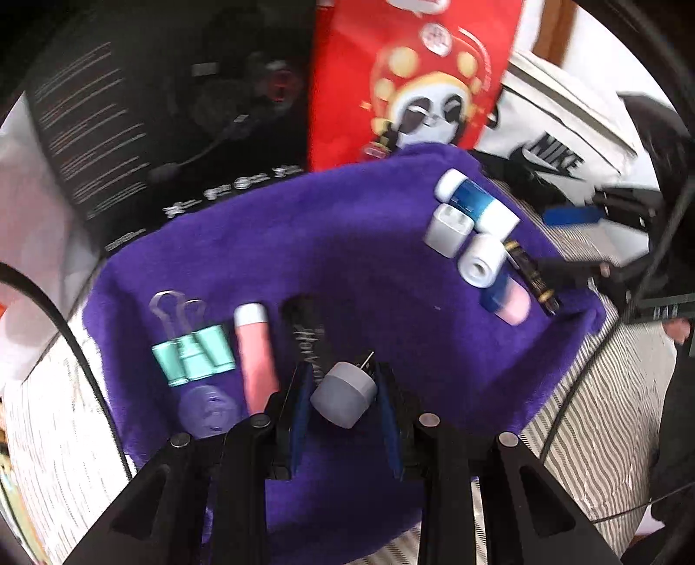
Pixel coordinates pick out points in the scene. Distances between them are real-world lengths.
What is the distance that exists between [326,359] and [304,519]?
0.293 feet

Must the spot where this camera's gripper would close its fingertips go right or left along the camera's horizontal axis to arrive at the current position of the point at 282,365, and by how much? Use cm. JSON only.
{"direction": "left", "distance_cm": 3.3}

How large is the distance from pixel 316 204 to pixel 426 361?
133 millimetres

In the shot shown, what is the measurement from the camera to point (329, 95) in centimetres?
15.6

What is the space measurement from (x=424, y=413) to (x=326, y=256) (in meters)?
0.13

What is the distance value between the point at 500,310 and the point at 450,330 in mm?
43

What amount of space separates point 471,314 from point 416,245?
0.07 meters

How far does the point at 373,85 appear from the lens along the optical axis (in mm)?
158

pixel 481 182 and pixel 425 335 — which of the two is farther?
pixel 481 182

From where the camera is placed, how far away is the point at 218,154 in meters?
0.16

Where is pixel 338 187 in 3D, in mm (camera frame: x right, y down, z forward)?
(-3, -86, 189)

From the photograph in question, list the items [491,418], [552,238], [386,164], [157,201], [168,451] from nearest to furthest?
[168,451]
[491,418]
[157,201]
[386,164]
[552,238]

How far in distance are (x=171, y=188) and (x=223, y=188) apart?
0.148ft

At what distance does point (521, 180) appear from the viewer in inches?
10.10

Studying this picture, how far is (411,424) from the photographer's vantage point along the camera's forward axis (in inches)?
2.96

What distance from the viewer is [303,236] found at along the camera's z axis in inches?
7.32

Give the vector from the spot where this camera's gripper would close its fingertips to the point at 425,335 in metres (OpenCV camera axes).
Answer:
(0.052, -0.013, 0.029)

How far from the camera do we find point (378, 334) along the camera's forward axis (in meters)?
0.16

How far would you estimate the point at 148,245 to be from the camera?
139mm

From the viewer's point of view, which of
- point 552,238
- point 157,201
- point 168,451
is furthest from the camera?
point 552,238

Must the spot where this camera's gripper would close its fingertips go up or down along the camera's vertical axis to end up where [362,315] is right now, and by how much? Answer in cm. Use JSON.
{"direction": "up", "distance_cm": 2.6}

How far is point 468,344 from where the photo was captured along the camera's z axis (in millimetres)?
159

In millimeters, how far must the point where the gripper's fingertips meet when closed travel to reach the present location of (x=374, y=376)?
20

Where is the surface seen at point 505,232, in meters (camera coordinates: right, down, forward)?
(0.136, -0.057, 0.185)

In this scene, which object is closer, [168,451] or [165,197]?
[168,451]

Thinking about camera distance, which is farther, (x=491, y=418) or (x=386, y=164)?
(x=386, y=164)

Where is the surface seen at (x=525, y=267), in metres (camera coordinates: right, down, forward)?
(0.161, -0.030, 0.192)
